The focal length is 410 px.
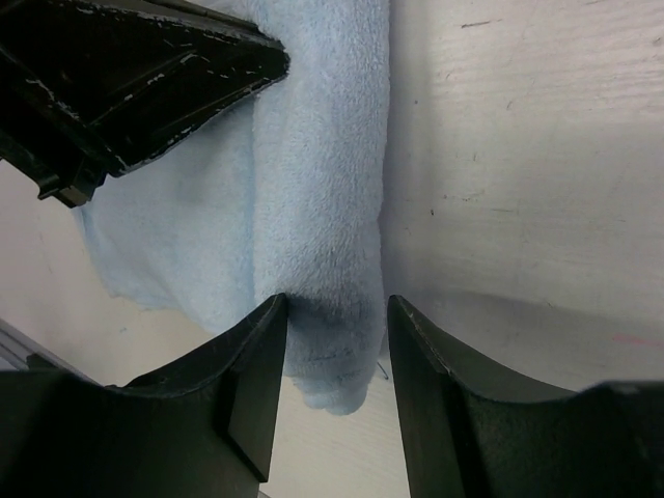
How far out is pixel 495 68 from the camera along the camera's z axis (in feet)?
0.444

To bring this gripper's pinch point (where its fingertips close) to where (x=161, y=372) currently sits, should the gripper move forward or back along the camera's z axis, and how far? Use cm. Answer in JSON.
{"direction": "back", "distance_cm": 7.1}

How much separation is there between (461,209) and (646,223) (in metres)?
0.057

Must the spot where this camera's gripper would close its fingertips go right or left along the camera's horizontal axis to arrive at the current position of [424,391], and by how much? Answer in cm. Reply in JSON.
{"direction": "right", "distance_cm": 2.0}

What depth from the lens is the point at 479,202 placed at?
0.149 metres

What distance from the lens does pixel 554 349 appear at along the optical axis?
14.6cm

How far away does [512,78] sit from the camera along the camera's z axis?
0.133 meters

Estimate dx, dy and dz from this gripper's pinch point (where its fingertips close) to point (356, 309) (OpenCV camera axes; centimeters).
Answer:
(0.7, 0.2, 0.5)

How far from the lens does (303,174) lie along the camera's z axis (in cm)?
14.8

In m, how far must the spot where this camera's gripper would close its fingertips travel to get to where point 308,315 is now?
0.012

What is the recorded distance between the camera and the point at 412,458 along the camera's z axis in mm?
103

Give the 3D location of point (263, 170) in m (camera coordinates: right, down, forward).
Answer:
(-0.031, -0.034, 0.163)

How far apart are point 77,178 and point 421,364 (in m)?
0.142

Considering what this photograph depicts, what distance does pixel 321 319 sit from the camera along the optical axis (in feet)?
0.504

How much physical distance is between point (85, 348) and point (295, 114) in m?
0.397

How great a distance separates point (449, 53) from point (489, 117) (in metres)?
0.027

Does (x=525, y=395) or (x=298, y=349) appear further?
(x=298, y=349)

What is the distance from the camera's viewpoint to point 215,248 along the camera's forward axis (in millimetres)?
209

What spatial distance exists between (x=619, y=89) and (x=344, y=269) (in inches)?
4.00

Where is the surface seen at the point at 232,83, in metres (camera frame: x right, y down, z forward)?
(-0.042, -0.068, 0.160)

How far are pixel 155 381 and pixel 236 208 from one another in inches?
5.31

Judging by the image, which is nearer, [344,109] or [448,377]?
[448,377]

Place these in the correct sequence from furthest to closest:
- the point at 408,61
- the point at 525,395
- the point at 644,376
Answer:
the point at 408,61 → the point at 644,376 → the point at 525,395

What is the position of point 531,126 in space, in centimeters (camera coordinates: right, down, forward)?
(6.3, -4.3, 13.3)

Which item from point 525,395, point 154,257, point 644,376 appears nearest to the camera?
point 525,395

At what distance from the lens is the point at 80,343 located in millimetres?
426

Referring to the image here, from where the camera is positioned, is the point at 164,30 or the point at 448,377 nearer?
the point at 448,377
